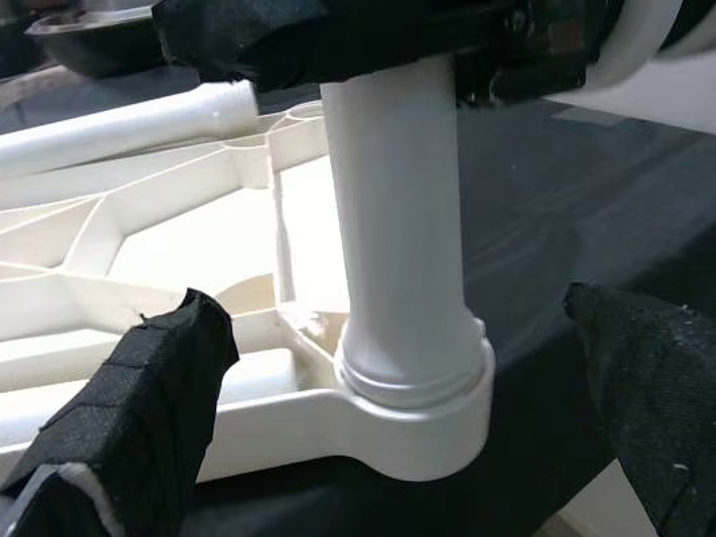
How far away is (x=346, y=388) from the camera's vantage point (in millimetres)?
195

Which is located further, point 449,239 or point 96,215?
point 96,215

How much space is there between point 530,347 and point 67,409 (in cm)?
20.2

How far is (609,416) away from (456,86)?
8.7 centimetres

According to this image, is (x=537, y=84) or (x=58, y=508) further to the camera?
(x=537, y=84)

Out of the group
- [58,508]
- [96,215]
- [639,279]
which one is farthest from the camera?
[96,215]

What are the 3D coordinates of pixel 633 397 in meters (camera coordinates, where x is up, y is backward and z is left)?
(-0.020, -0.082, -0.042)

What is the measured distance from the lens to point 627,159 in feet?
1.270

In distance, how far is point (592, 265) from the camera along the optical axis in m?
0.283

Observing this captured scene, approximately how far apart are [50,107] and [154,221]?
47.7 centimetres

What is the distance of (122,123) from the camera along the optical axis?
0.445 meters

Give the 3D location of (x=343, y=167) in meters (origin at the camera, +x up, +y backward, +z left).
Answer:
(0.027, -0.147, 0.004)

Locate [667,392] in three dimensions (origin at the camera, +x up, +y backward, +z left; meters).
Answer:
(-0.017, -0.075, -0.043)

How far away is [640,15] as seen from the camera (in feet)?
0.392

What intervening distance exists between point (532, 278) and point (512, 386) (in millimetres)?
75

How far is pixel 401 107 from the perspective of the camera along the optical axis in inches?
5.13

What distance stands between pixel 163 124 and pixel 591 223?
0.345m

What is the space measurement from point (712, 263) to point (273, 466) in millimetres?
258

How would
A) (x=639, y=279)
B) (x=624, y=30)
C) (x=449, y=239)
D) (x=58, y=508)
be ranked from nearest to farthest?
(x=58, y=508) < (x=624, y=30) < (x=449, y=239) < (x=639, y=279)

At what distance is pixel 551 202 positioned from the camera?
0.349 m

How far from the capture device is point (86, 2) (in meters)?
0.820

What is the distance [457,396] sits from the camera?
184 mm
